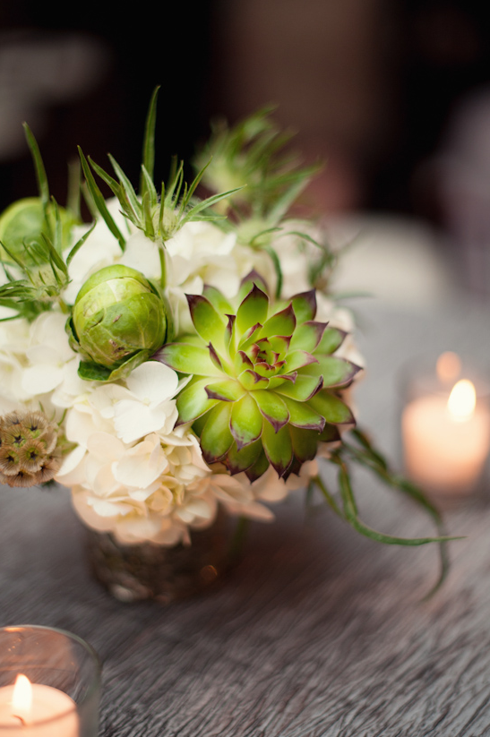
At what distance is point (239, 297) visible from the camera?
0.50 meters

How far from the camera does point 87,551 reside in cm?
64

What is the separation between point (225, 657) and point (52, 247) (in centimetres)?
34

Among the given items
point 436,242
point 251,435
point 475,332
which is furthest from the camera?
point 436,242

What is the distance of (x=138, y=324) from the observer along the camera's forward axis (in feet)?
1.49

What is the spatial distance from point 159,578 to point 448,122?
2.87 metres

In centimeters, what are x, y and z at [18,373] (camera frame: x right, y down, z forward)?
(-16, 0, 49)

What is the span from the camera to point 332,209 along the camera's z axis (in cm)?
304

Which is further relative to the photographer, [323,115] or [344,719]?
[323,115]

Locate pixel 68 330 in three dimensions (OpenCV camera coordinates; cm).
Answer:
(-12, -3, 48)

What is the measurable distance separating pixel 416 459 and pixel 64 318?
1.44ft

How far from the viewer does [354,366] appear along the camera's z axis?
0.48m

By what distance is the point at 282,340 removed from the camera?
0.46 m

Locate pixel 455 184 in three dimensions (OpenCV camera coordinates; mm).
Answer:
(575, -504, 1911)

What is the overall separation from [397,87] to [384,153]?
28 cm

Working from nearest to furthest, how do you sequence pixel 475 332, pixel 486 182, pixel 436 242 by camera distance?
pixel 475 332 < pixel 486 182 < pixel 436 242

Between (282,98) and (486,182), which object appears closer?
(486,182)

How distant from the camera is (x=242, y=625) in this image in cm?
58

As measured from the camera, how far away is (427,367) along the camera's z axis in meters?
0.82

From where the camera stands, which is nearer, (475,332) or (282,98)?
(475,332)

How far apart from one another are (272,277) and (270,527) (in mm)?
268

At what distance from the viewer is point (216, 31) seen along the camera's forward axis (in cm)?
310

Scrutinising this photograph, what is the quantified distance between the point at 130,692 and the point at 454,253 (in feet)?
5.63
